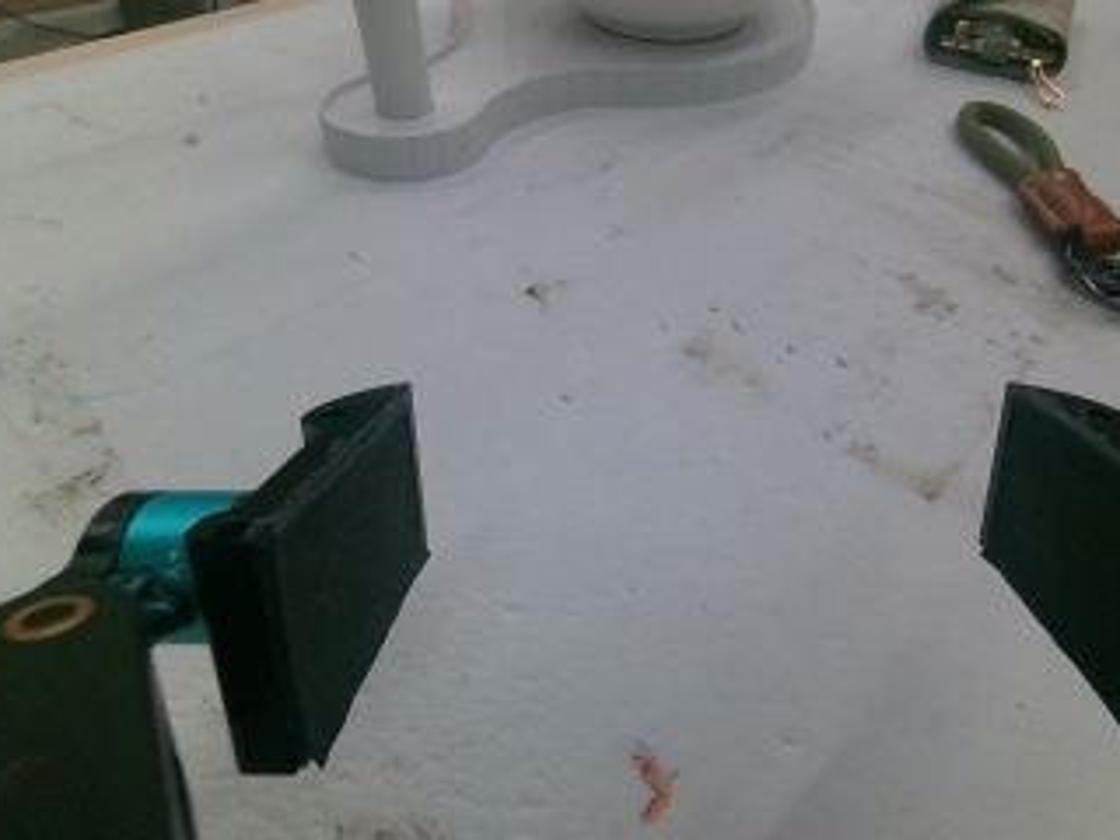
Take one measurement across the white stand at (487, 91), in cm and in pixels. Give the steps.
Actual span ≈ 16.5 cm
Edges: (334, 91), (757, 91)
Span in pixels = 757 − 334 = 423 px
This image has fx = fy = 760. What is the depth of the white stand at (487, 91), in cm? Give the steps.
Distance = focal length × actual span ÷ span in pixels = 760 × 16.5 ÷ 423 = 29.6 cm
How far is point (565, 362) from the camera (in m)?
0.200
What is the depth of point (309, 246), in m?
0.231
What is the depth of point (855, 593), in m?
0.156
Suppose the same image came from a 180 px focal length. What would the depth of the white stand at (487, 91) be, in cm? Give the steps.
Distance = focal length × actual span ÷ span in pixels = 180 × 16.5 ÷ 423 = 7.0 cm
